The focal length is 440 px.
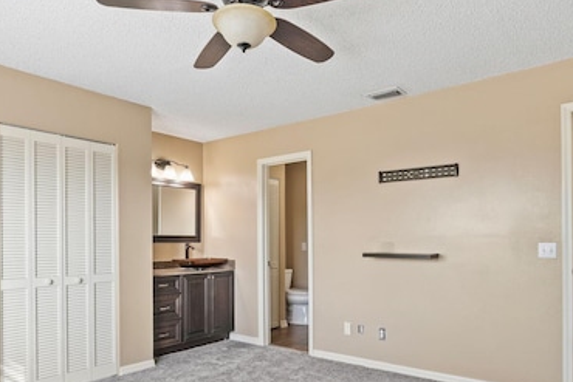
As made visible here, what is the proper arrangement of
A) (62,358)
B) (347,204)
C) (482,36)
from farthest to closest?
(347,204)
(62,358)
(482,36)

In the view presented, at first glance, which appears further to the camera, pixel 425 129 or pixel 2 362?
pixel 425 129

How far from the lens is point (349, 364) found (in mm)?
4173

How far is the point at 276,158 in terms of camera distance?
16.7 ft

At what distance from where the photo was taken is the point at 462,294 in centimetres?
361

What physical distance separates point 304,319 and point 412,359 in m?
2.47

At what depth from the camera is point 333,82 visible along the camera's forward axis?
3.74 meters

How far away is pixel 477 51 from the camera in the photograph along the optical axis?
317 centimetres

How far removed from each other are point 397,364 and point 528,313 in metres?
1.25

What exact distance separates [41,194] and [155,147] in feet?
6.27

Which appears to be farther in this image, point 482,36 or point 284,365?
point 284,365

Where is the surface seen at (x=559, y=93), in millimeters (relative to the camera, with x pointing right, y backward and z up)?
(2028, -3330, 702)

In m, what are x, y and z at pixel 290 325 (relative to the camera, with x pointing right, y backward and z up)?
(0.06, -6.05, -1.95)

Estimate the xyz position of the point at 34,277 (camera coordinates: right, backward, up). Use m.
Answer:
(-2.00, -3.42, -0.70)

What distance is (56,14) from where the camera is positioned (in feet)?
8.80

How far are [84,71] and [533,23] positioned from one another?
318 centimetres

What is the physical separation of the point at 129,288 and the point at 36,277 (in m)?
0.86

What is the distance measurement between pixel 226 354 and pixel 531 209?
10.6ft

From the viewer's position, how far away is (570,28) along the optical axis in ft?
9.33

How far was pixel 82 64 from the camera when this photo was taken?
11.1 ft

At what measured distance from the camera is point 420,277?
152 inches

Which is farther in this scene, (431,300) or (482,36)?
(431,300)

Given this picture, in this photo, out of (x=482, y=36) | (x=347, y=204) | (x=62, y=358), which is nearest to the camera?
(x=482, y=36)
